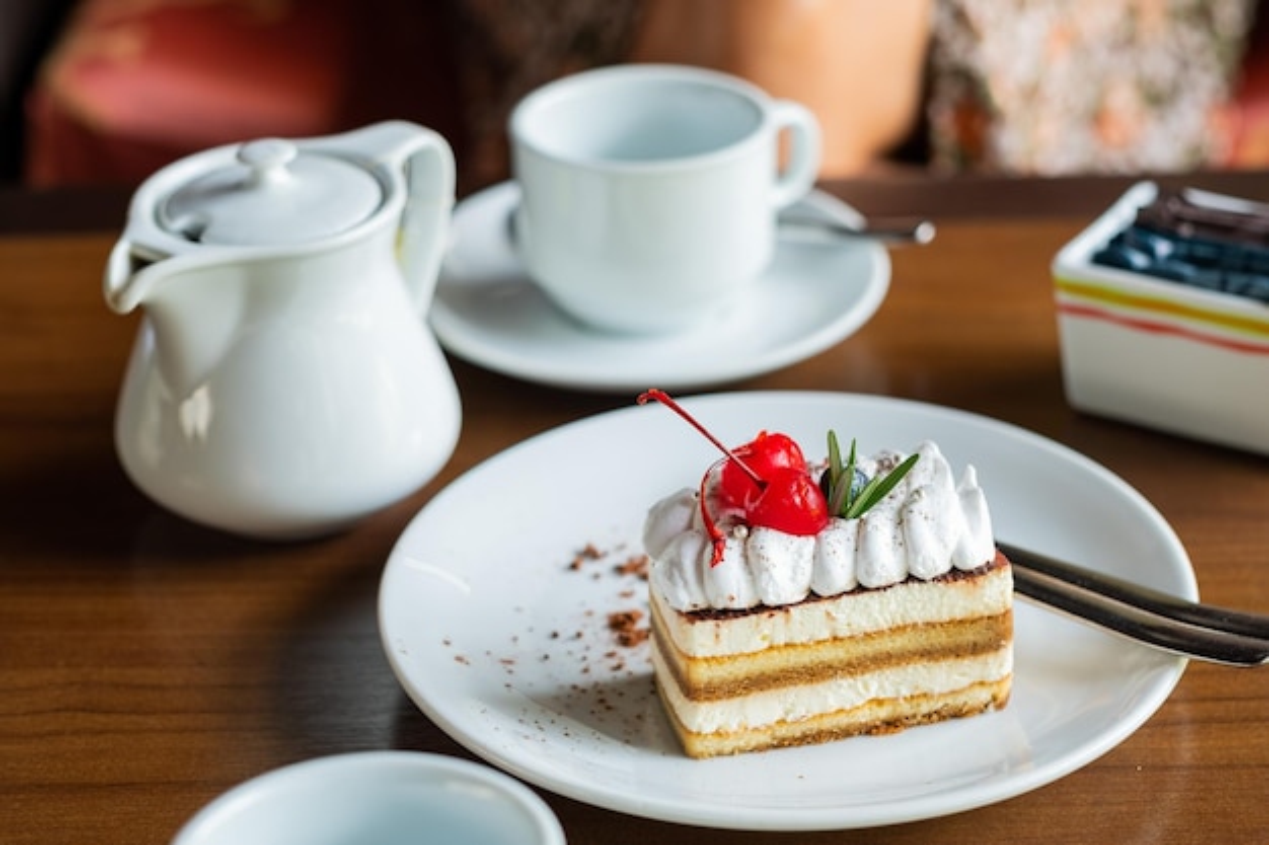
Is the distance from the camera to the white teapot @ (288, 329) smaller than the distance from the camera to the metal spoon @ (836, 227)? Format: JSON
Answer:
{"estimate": true}
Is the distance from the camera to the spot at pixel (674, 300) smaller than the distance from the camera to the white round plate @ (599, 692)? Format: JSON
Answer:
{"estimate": false}
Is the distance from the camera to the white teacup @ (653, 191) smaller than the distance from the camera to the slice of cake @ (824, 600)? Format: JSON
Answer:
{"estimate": false}
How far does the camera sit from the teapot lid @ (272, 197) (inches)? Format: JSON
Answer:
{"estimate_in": 27.6}
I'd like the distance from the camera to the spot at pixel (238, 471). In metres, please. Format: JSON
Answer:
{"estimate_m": 0.699}
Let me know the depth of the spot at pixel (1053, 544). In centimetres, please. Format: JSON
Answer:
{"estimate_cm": 69.6}
